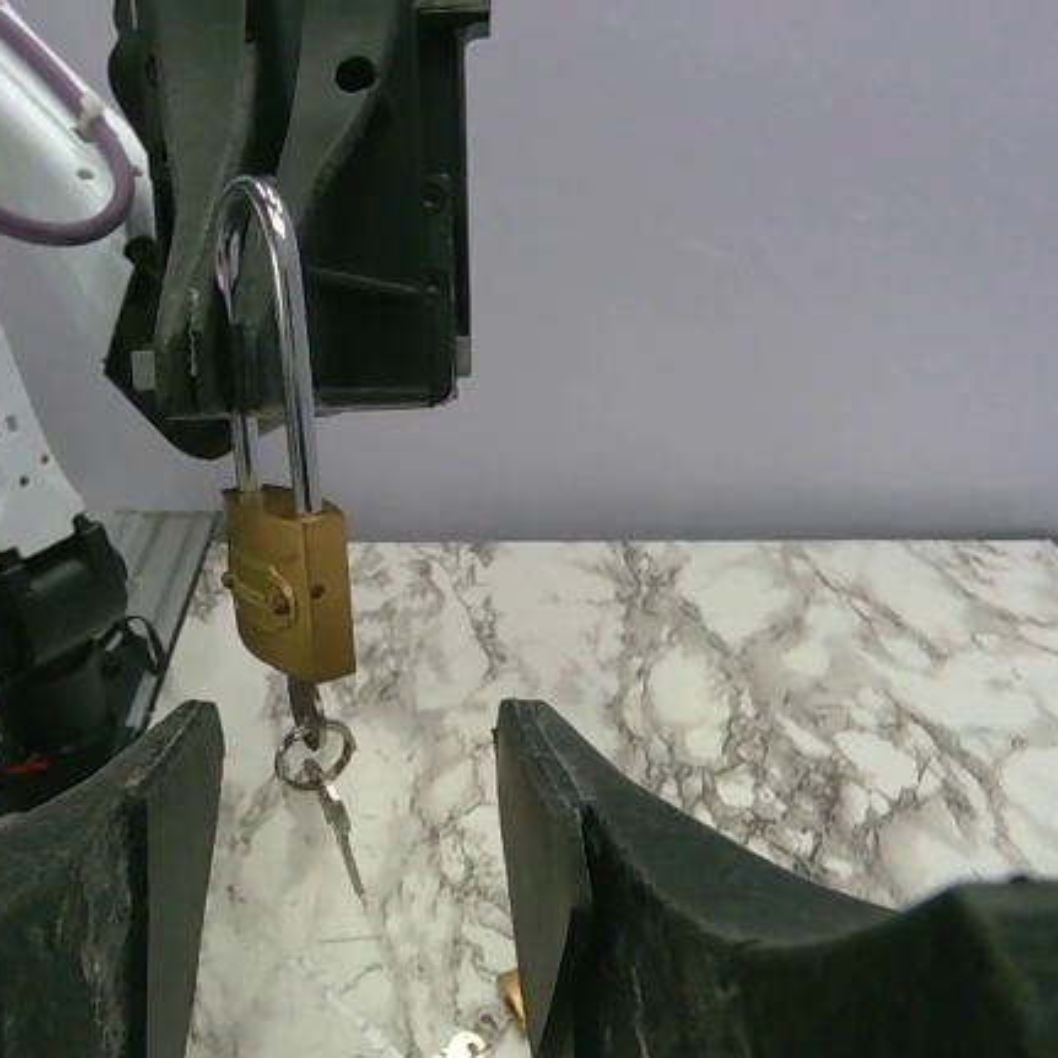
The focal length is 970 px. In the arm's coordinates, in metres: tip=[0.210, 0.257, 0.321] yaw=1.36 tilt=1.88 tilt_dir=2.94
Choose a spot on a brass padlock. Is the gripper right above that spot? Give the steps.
Brass padlock: pixel (288, 570)
Spot straight below the gripper: (360, 712)
Error right in the image ≈ -0.011 m
Error up in the image ≈ 0.008 m
Image right, in the arm's axes = (cos(yaw), sin(yaw)) = (cos(1.36), sin(1.36)) = (0.209, 0.978)
Image up, in the arm's axes = (-sin(yaw), cos(yaw)) = (-0.978, 0.209)
Move = error right × image right + error up × image up = -0.011 × (0.209, 0.978) + 0.008 × (-0.978, 0.209) = (-0.010, -0.009) m
New position = tip + move = (0.210, 0.257) + (-0.010, -0.009) = (0.200, 0.248) m
Distance to move = √((-0.010)² + (-0.009)²) = 0.013 m
Lined up (within 0.02 m)? 0.013 < 0.02, so yes
